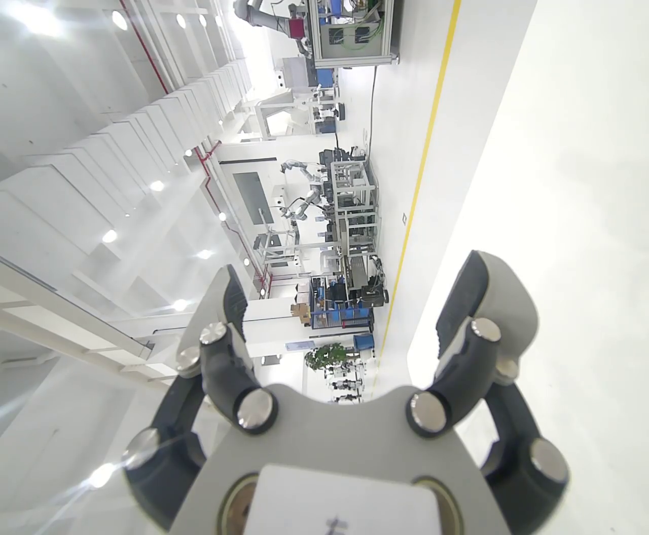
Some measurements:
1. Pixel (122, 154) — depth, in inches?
Estimated at 129.6 in.
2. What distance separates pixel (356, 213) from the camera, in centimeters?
It's about 435.0 cm away.
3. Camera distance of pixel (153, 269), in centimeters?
Around 440.5 cm.
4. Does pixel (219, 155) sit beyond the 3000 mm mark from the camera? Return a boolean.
true
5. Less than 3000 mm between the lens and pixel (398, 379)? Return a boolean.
false
